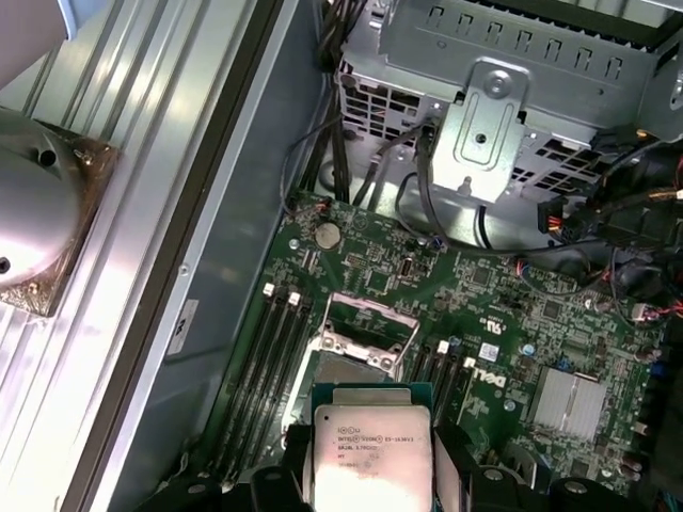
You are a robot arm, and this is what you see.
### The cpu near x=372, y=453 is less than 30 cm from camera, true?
Yes

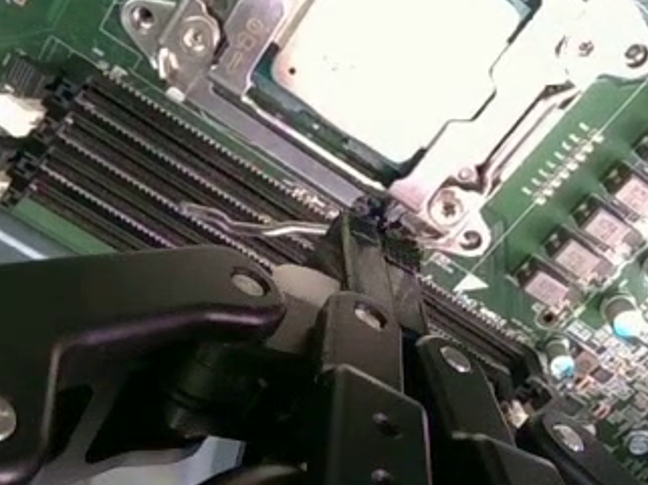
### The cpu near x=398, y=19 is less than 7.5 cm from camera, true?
No

